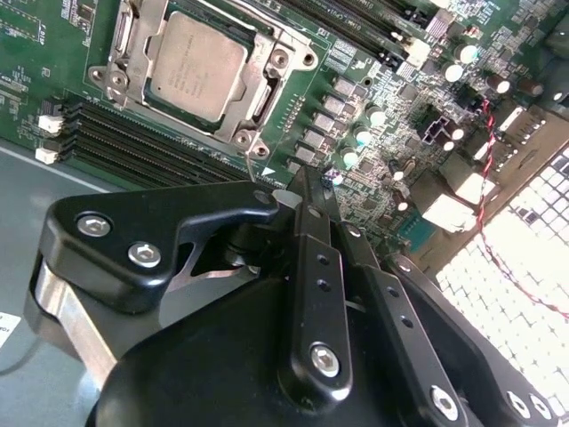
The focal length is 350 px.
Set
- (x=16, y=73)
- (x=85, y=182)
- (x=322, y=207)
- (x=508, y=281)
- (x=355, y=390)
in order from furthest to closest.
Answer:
1. (x=85, y=182)
2. (x=16, y=73)
3. (x=508, y=281)
4. (x=322, y=207)
5. (x=355, y=390)

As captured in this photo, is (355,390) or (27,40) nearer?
(355,390)

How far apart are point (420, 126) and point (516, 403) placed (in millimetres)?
143

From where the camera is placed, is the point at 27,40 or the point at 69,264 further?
the point at 27,40

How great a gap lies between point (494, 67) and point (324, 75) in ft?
0.28

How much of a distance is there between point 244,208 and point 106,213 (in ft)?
0.13

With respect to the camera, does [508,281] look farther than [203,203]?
Yes

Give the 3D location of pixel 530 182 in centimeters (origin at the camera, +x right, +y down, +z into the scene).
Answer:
(11.8, -1.4, 16.6)

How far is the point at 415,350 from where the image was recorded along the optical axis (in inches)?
2.92

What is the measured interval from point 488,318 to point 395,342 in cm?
11.1

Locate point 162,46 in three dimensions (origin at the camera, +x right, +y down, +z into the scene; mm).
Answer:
(-58, -78, 166)

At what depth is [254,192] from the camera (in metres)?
0.11

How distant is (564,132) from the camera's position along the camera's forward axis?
0.522 feet

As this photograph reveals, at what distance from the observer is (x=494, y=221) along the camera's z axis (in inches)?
7.05

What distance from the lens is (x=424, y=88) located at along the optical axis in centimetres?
18.0

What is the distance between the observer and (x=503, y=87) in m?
0.17

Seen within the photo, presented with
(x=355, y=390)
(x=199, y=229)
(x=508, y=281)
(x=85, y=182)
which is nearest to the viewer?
(x=355, y=390)

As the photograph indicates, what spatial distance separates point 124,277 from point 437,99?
176mm

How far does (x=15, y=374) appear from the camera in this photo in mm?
125

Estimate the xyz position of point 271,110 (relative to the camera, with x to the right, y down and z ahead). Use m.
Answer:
(-0.006, -0.053, 0.184)

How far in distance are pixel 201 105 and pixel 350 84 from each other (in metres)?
0.08

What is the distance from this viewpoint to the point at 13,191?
0.18 metres

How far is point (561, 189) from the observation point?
15.2cm
